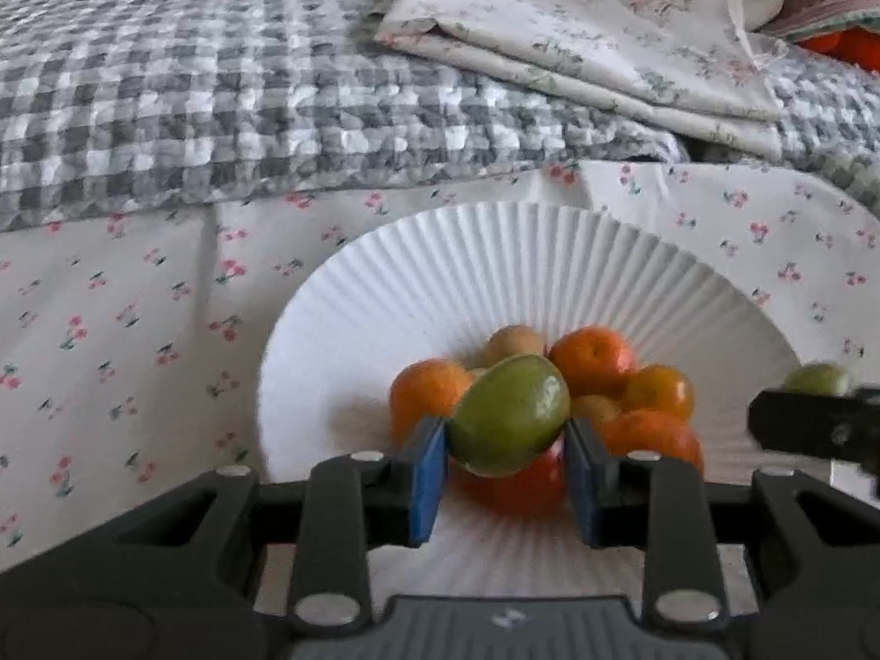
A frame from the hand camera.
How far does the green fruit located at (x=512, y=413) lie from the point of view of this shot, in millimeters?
It's 139 millimeters away.

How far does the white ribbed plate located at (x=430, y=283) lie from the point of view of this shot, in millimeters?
It's 263 millimeters away.

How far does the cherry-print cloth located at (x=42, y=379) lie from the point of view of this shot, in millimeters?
It's 216 millimeters away.

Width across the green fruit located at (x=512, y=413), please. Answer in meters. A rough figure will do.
roughly 0.02 meters

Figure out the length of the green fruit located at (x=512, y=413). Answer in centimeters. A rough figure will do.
Around 3 centimeters, longest side.

